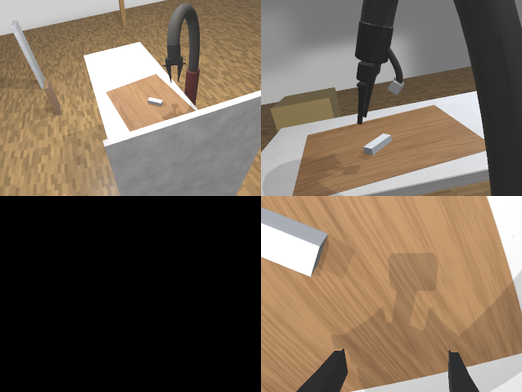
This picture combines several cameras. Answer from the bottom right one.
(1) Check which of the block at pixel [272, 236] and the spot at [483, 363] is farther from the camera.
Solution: the spot at [483, 363]
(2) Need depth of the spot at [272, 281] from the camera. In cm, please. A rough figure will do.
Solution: ~26 centimetres
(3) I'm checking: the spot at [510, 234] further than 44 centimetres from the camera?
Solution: no
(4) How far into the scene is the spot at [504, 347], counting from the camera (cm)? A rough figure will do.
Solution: ~28 centimetres
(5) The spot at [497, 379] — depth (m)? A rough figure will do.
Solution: ~0.31 metres
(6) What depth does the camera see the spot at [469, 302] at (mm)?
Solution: ~245 millimetres
